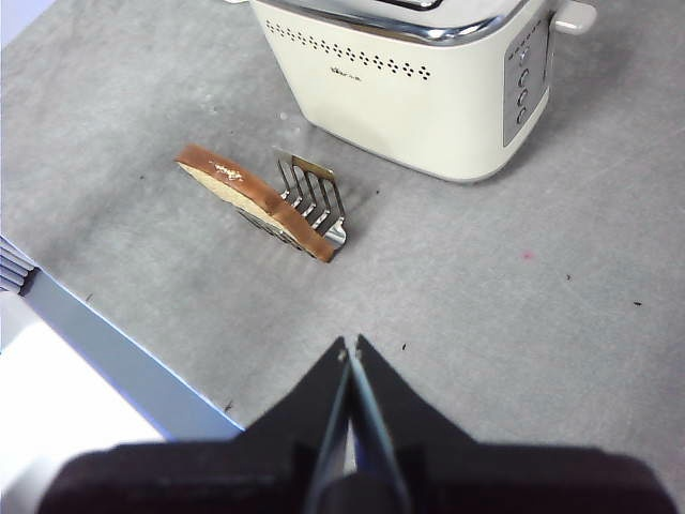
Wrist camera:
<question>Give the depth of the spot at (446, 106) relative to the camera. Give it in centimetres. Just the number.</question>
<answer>37.1</answer>
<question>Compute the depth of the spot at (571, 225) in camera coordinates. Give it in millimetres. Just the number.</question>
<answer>423</answer>
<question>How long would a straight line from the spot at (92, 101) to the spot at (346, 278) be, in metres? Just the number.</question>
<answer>0.491</answer>
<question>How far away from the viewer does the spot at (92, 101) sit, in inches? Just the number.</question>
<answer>27.0</answer>
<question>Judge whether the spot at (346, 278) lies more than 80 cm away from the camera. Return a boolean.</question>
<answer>False</answer>
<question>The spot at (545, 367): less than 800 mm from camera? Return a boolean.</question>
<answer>True</answer>
